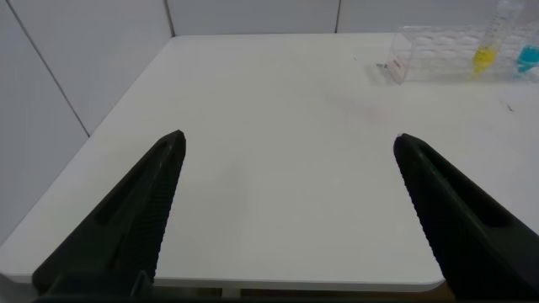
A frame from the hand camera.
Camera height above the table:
24 centimetres.
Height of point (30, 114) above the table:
8 centimetres.
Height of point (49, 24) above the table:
14 centimetres.
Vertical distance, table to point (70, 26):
13 centimetres.
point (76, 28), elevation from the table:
12 centimetres.
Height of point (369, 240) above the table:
0 centimetres.
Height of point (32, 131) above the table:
6 centimetres.
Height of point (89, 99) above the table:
4 centimetres.
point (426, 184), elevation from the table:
17 centimetres.
